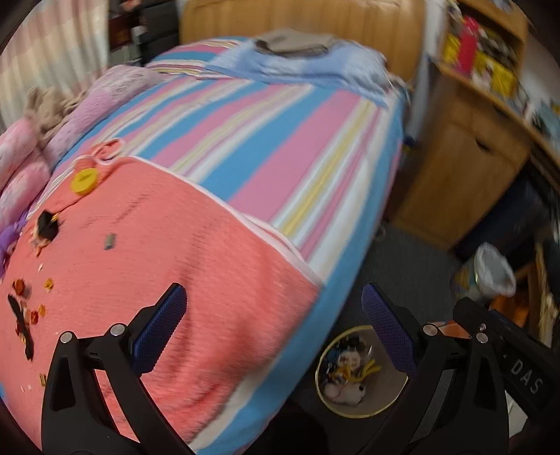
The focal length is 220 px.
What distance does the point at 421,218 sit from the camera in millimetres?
768

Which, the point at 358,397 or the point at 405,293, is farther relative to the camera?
the point at 405,293

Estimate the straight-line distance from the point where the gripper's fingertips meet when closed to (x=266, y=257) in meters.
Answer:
0.08

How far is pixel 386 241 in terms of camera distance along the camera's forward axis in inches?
33.41

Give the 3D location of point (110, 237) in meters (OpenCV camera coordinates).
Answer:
(-0.265, 0.019, 0.269)

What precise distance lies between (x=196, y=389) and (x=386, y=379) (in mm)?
532

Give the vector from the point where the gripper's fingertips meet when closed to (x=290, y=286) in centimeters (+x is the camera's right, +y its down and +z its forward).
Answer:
(1.3, 2.3, 6.7)

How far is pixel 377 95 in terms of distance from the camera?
490 mm

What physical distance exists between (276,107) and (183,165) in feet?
0.86

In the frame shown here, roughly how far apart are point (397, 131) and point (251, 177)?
1.403 ft

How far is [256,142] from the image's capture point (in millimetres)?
366

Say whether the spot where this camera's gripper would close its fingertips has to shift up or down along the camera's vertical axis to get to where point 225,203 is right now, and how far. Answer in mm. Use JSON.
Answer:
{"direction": "up", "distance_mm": 62}

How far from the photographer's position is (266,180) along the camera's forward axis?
0.31 metres

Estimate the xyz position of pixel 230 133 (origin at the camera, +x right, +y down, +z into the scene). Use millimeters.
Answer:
(-91, -181, 396)

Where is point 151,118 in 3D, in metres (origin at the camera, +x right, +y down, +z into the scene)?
(-0.379, -0.323, 0.517)

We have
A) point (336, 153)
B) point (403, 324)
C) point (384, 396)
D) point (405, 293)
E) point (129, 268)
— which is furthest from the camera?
point (405, 293)

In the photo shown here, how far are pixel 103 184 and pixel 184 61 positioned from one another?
0.83 m

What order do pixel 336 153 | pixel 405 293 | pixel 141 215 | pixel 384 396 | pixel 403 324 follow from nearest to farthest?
pixel 403 324 → pixel 141 215 → pixel 336 153 → pixel 384 396 → pixel 405 293

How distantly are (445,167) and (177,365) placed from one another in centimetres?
83.9

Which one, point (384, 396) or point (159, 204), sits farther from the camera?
point (384, 396)

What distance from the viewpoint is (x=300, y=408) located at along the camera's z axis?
50.5cm

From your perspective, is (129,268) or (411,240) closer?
(129,268)

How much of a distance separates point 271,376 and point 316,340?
71 millimetres

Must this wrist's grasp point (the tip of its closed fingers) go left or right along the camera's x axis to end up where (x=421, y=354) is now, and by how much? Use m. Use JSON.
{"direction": "right", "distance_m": 0.053}

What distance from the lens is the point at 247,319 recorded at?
190 mm

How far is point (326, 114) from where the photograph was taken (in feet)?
1.38

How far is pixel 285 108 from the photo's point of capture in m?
0.45
